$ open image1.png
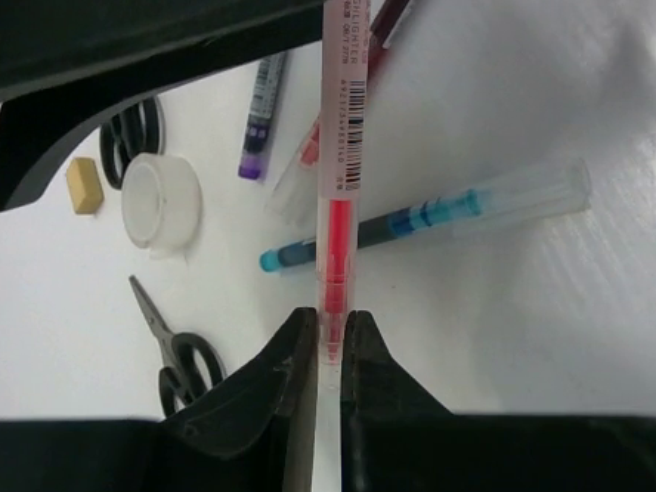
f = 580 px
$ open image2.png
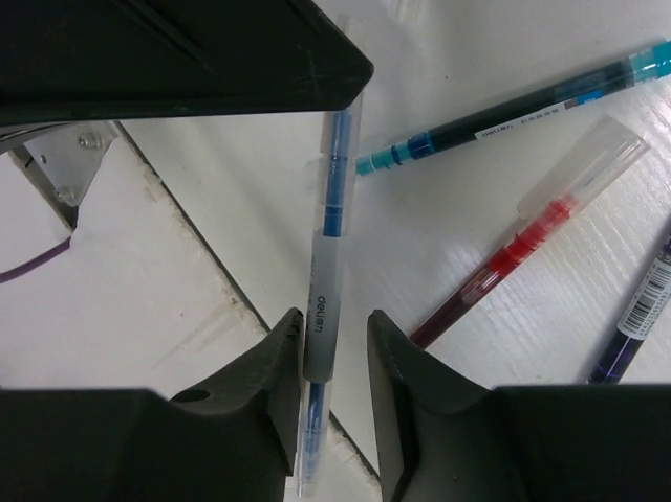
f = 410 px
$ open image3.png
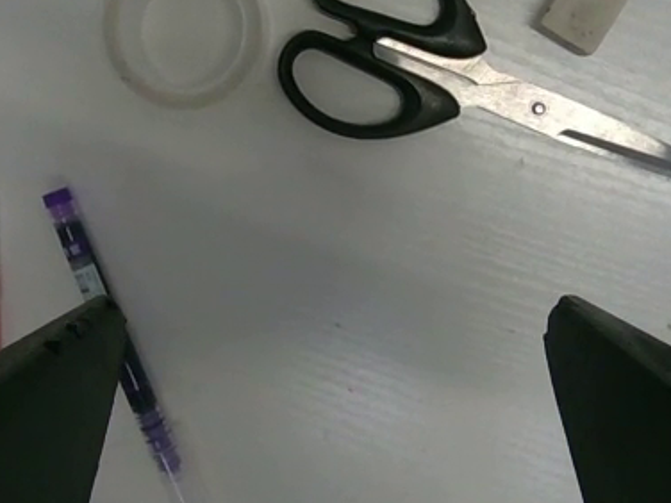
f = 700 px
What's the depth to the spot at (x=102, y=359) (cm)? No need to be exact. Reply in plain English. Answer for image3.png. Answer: The camera depth at the spot at (x=102, y=359) is 14 centimetres.
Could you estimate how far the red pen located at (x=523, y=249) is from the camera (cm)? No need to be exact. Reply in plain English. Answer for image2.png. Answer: From the lens, the red pen located at (x=523, y=249) is about 16 centimetres away.
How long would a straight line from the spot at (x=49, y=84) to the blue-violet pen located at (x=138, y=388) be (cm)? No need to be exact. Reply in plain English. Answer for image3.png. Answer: The blue-violet pen located at (x=138, y=388) lies at a distance from the spot at (x=49, y=84) of about 11 centimetres.
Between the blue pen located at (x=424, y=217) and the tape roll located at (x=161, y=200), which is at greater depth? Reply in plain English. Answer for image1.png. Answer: Of the pair the blue pen located at (x=424, y=217) and the tape roll located at (x=161, y=200), the one farther out is the tape roll.
